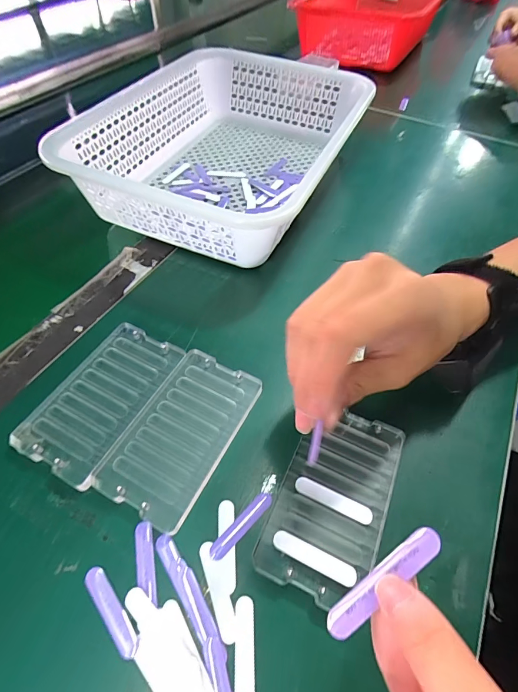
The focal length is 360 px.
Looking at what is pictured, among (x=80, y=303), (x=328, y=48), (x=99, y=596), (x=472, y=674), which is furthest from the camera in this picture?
(x=328, y=48)

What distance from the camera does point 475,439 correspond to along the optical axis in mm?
269

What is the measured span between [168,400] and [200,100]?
1.577 ft

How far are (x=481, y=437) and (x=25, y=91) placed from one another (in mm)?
835

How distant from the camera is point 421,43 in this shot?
944mm

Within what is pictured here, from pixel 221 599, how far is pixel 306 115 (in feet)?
1.963

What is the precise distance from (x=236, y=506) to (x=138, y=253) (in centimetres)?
27.4

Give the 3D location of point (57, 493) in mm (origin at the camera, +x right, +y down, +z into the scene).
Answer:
(-135, 99, 240)

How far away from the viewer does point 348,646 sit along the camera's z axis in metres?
0.198

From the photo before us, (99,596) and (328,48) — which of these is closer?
(99,596)

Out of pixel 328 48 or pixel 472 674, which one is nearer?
pixel 472 674

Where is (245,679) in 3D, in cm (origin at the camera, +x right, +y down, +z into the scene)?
(-0.7, 17.6, 18.9)

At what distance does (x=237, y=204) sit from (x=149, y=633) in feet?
1.350

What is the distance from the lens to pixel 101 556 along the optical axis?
21.9cm

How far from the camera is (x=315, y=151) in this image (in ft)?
1.730

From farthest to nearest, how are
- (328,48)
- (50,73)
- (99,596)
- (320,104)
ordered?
(328,48)
(50,73)
(320,104)
(99,596)

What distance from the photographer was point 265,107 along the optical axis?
54.5 cm

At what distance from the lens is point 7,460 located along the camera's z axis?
0.248m

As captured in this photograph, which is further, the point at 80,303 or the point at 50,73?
the point at 50,73

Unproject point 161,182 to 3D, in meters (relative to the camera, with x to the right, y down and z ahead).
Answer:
(-0.125, -0.209, 0.457)

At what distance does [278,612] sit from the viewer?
0.207 m

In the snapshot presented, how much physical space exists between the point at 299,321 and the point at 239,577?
15.8 centimetres

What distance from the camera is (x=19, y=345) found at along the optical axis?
0.307 meters
